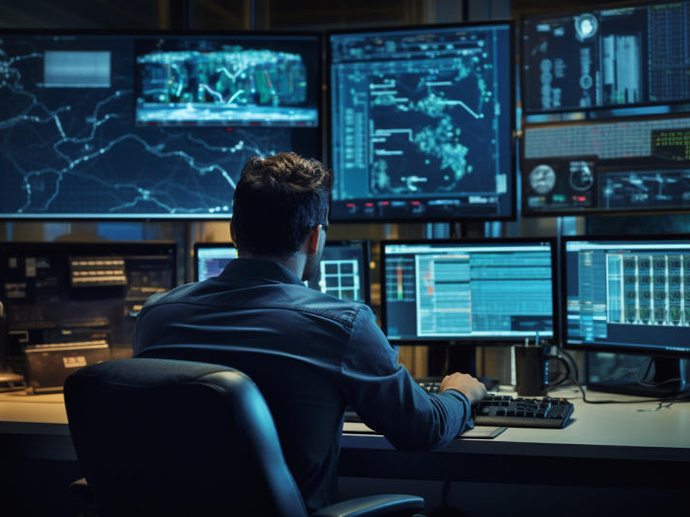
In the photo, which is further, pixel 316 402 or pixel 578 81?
pixel 578 81

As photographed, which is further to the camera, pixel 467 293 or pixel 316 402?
pixel 467 293

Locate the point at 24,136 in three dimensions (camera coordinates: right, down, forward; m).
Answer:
(-1.07, -0.41, 2.56)

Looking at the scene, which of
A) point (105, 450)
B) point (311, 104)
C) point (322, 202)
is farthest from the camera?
point (311, 104)

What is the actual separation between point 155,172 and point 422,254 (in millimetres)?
942

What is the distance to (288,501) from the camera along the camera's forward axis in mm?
1105

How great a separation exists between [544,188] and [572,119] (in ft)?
0.85

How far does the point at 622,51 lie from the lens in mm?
2386

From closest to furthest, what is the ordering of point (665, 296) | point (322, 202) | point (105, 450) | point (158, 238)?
point (105, 450)
point (322, 202)
point (665, 296)
point (158, 238)

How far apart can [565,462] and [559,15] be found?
1.46 meters

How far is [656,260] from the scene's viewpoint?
6.91 feet

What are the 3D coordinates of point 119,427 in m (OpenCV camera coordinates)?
(-0.32, 0.24, 1.10)

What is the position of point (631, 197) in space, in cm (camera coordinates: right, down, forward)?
(92, -20, 237)

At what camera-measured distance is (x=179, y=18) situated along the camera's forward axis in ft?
10.1

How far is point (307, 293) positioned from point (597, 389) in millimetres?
1268

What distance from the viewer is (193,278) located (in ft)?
8.56

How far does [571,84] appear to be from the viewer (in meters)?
2.46

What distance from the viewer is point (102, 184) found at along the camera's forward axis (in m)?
2.56

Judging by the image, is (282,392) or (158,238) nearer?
(282,392)

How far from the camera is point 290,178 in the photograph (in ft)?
4.58

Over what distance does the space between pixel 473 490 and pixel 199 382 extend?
1777 mm

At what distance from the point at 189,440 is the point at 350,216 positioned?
1.55m

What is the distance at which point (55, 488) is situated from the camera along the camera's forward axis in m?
2.60
